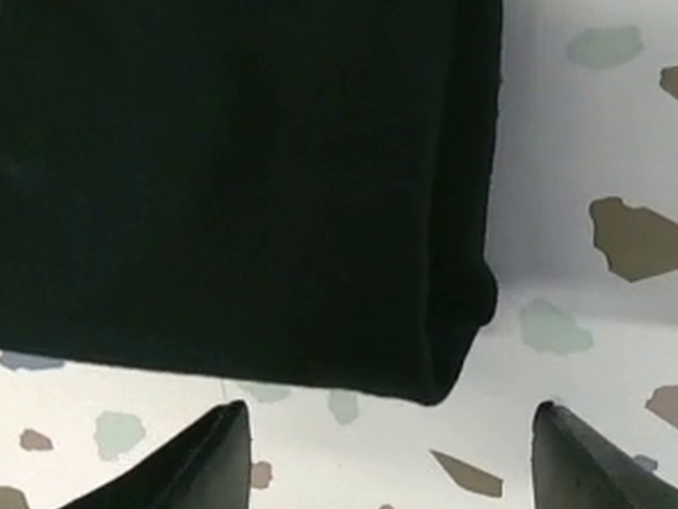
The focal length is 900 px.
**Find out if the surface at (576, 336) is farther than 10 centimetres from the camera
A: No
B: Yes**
B: Yes

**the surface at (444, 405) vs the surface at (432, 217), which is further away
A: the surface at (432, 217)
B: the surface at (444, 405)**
B: the surface at (444, 405)

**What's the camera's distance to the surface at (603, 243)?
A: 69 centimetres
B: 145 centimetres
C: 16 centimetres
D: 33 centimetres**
C: 16 centimetres

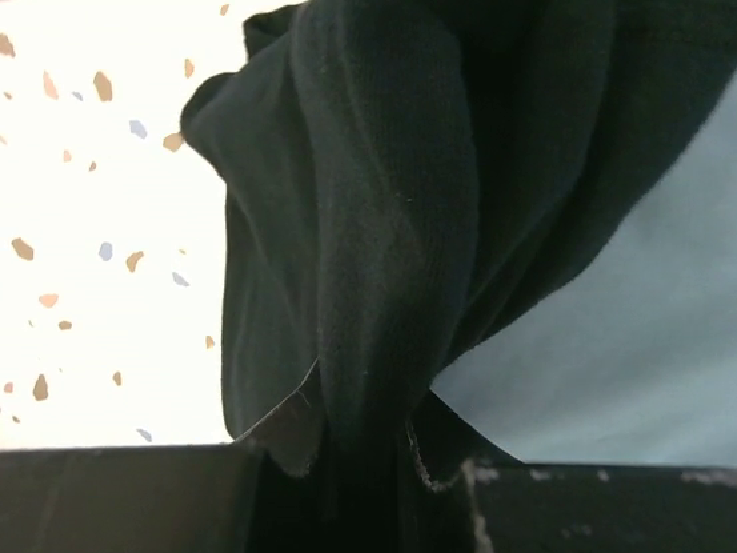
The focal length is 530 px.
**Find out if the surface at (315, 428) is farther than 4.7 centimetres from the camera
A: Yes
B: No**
A: Yes

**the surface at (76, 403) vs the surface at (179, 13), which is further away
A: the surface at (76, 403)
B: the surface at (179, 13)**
A: the surface at (76, 403)

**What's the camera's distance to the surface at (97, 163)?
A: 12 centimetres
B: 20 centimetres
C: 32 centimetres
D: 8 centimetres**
C: 32 centimetres

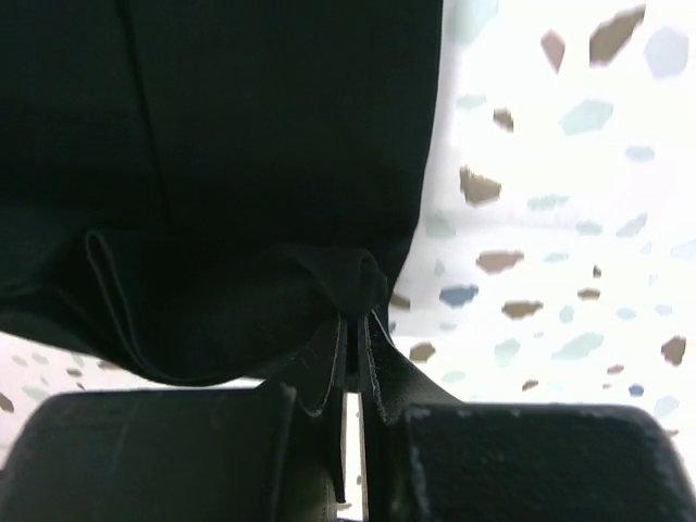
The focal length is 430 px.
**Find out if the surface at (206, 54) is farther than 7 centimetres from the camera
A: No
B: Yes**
B: Yes

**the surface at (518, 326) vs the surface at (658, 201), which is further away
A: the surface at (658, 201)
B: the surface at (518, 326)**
B: the surface at (518, 326)

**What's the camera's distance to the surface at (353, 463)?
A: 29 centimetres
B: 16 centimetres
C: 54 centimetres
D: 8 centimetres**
A: 29 centimetres

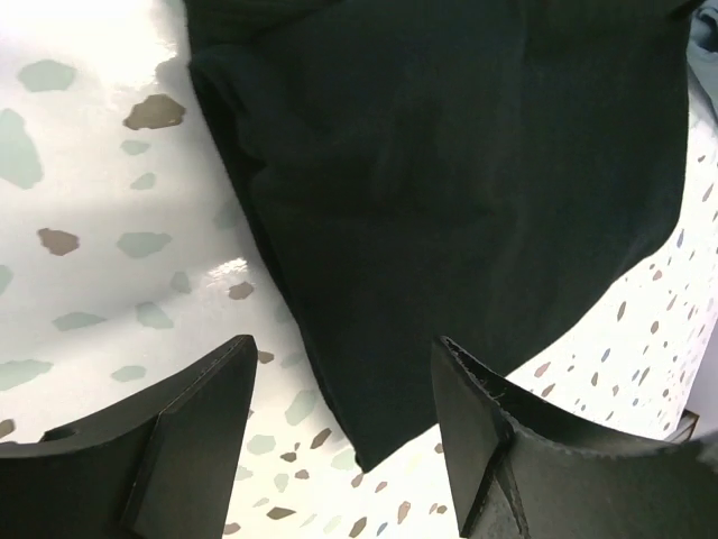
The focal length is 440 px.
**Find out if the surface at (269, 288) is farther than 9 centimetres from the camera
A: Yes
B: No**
A: Yes

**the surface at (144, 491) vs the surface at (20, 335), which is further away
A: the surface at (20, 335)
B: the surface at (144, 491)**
A: the surface at (20, 335)

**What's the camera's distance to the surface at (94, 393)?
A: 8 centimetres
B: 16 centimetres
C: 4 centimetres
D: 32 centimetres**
B: 16 centimetres

